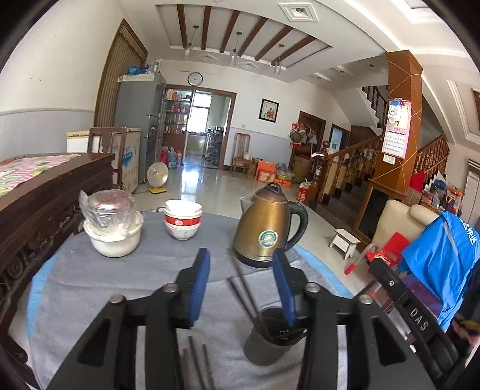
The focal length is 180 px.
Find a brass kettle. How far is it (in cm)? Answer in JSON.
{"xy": [268, 226], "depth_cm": 48.6}
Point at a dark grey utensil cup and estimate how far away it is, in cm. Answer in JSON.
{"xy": [271, 342], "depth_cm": 21.0}
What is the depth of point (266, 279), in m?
0.47
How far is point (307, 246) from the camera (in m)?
1.86
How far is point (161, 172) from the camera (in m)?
2.41
